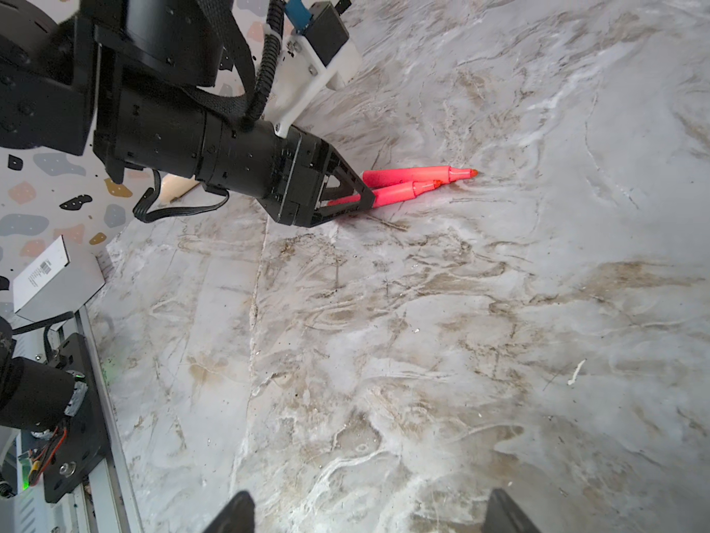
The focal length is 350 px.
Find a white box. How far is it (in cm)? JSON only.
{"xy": [61, 280], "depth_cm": 46.7}
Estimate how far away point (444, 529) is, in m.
0.21
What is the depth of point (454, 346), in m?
0.26
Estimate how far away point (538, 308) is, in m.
0.25
